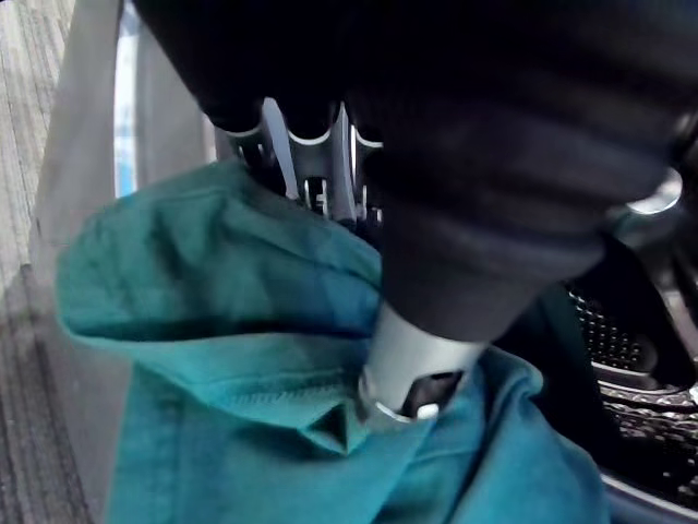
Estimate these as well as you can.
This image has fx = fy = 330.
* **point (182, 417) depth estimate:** 0.105 m
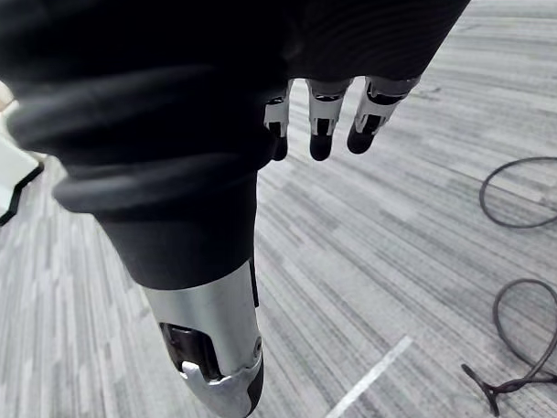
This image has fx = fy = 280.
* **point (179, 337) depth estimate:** 0.066 m
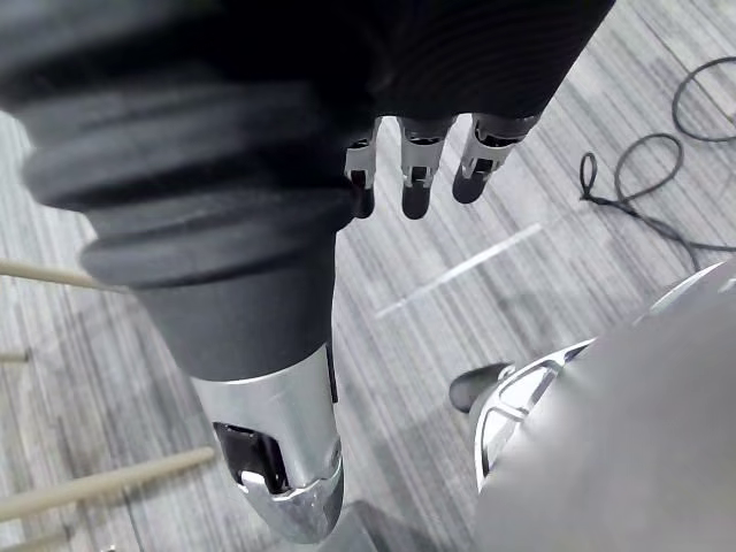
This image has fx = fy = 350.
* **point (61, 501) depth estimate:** 0.481 m
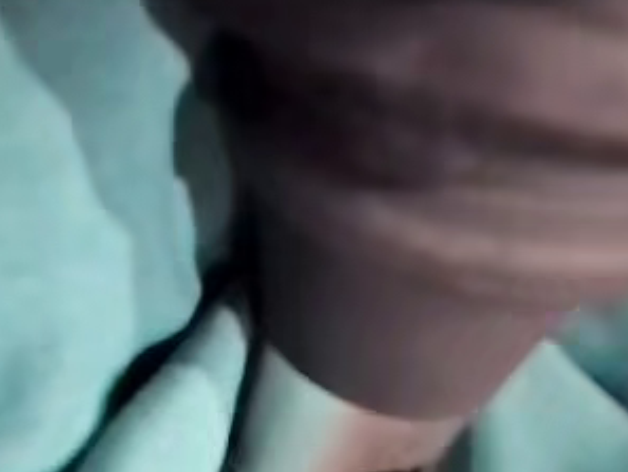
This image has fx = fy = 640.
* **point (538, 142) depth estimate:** 0.101 m
